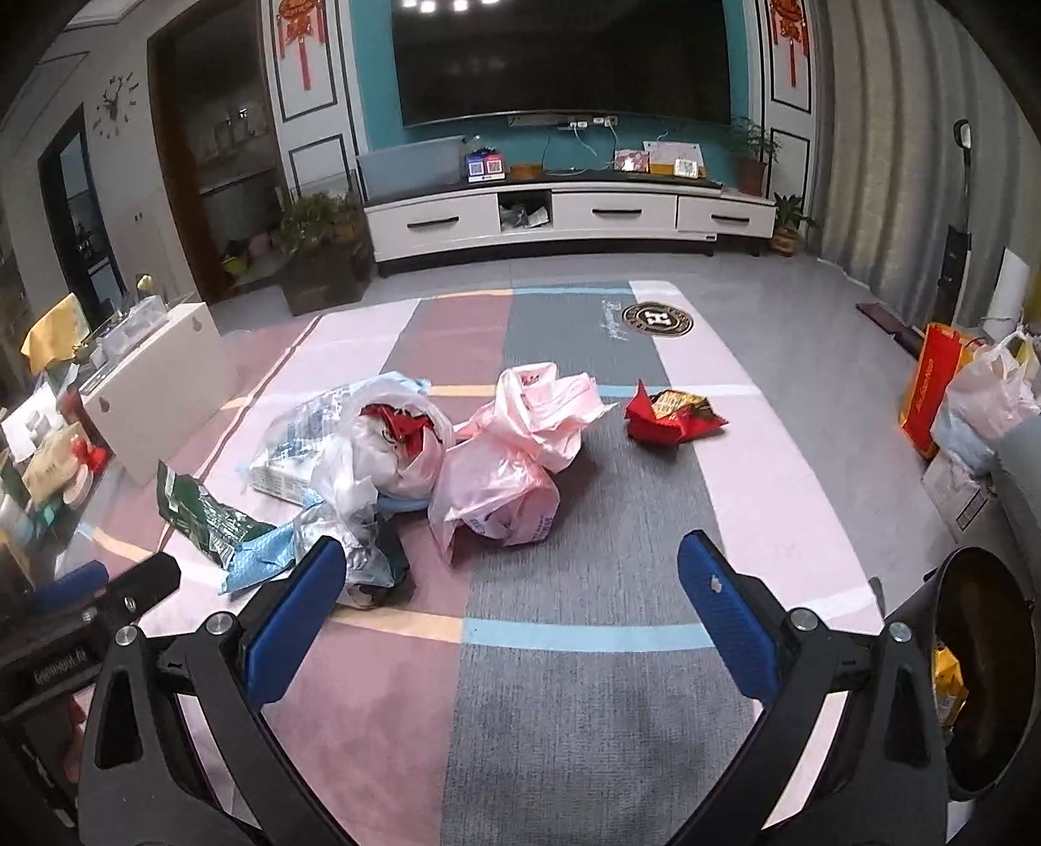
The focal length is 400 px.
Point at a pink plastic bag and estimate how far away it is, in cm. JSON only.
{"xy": [540, 412], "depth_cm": 20.0}
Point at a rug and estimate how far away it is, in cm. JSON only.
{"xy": [547, 692], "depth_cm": 16.7}
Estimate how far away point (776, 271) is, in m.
1.641
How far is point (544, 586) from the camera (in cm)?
21.4
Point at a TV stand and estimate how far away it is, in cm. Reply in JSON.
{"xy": [594, 204], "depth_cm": 160.0}
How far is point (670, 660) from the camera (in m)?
0.171
